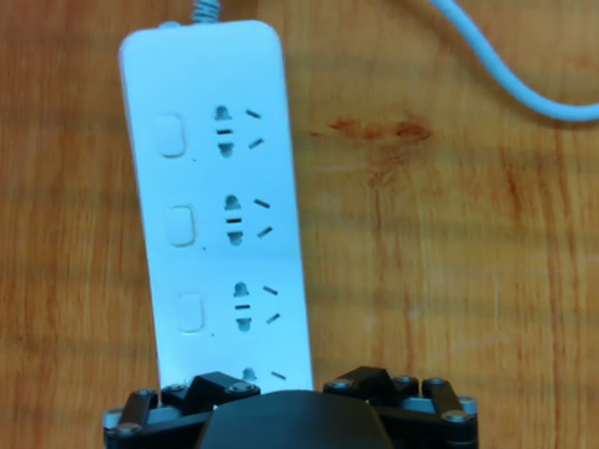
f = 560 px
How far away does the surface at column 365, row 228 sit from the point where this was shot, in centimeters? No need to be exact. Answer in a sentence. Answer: Seen from the camera, the surface at column 365, row 228 lies at a depth of 30 centimeters.
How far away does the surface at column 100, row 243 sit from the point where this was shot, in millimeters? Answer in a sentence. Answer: In camera coordinates, the surface at column 100, row 243 has a depth of 300 millimeters.
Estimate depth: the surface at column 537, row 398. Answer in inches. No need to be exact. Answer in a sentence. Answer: The surface at column 537, row 398 sits 12 inches from the camera.
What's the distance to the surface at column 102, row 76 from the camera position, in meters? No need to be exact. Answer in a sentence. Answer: Along the camera's viewing axis, the surface at column 102, row 76 is 0.29 meters out.
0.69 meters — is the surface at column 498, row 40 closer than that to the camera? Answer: yes
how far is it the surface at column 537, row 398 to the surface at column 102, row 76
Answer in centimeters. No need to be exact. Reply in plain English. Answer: Straight-line distance, the surface at column 537, row 398 to the surface at column 102, row 76: 29 centimeters.
